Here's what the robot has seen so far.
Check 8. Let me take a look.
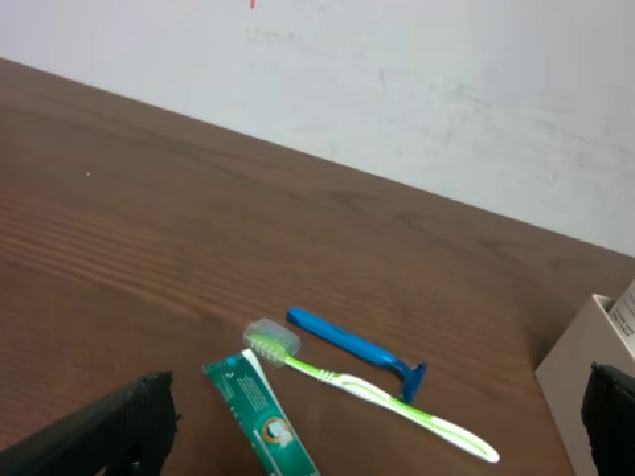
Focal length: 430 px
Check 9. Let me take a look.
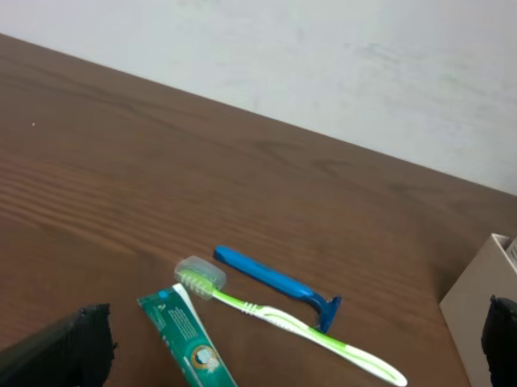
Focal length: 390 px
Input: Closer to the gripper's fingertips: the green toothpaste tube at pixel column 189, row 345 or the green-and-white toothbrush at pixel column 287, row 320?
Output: The green toothpaste tube.
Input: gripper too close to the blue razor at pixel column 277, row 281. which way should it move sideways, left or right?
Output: Right.
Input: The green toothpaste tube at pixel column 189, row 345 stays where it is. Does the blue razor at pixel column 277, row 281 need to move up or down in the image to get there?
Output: Down.
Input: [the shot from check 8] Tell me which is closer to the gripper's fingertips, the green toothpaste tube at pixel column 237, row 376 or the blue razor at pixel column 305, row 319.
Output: The green toothpaste tube.
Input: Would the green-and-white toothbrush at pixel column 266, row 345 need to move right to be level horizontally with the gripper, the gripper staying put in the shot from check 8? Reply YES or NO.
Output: YES.
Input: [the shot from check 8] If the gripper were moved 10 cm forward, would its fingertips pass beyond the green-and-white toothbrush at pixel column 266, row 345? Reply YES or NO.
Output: NO.
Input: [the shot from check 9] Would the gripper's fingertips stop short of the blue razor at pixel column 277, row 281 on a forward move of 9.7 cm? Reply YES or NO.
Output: YES.
